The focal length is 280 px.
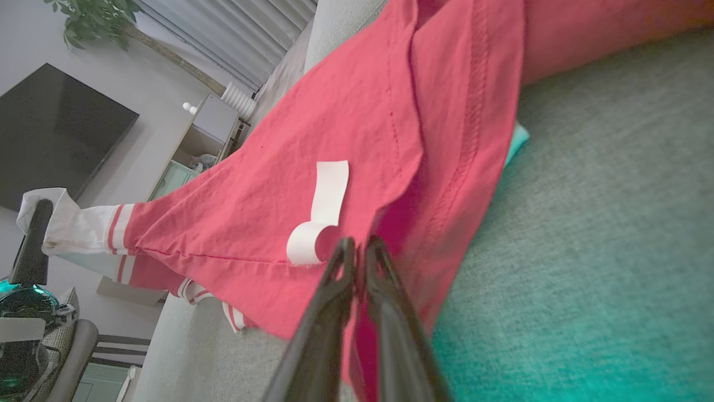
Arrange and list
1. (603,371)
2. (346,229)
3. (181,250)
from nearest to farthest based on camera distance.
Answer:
1. (603,371)
2. (346,229)
3. (181,250)

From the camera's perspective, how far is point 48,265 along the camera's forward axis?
1.60m

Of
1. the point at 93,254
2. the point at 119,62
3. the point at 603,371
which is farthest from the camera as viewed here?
the point at 119,62

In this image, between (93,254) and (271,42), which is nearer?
(93,254)

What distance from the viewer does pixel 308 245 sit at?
13.2cm

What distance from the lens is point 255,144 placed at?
0.688 ft

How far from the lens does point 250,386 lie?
171 mm

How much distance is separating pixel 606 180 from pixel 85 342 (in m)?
1.83

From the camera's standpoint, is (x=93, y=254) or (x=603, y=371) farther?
(x=93, y=254)

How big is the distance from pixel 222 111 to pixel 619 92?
10.399ft

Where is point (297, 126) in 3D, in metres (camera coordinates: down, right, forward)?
(-0.062, -0.039, 0.176)

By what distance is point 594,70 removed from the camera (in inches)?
3.52

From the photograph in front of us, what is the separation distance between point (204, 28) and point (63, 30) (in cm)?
132.4

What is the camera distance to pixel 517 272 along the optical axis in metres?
0.09

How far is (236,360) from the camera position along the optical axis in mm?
193

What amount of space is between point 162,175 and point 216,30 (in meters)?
2.21

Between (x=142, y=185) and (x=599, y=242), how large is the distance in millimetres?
2825

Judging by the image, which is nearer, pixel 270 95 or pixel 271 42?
pixel 270 95

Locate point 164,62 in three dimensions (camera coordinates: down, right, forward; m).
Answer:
(-1.734, -2.077, 2.876)

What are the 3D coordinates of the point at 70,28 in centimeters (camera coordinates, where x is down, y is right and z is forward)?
(-165.5, -244.4, 215.4)

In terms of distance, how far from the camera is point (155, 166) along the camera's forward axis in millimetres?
2346

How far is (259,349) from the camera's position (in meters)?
0.18

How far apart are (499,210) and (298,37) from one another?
383.7 cm
